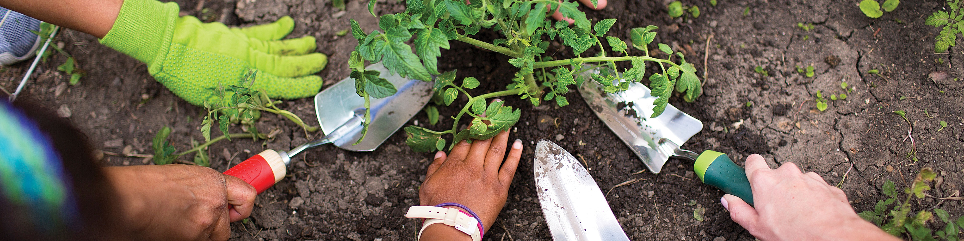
quick check: point column 767, row 28 or the red tool handle at column 260, row 170 closer to cam? The red tool handle at column 260, row 170 is closest.
Report the depth value at the metal hand trowel at column 342, row 124. [centimetres] Looks like 64.6 centimetres.
Checking: how far is the green rubber grip handle at column 723, row 174 from my camera right now in centimetres? The camera is 57.7 centimetres from the green rubber grip handle at column 723, row 174.
How far off is point column 637, row 0 from whoever took this picture in centimetres? The depth is 70.3 centimetres.
Distance from the red tool handle at column 260, row 170 to the metal hand trowel at column 342, row 124 in centimetres? Estimated: 10.9 centimetres.
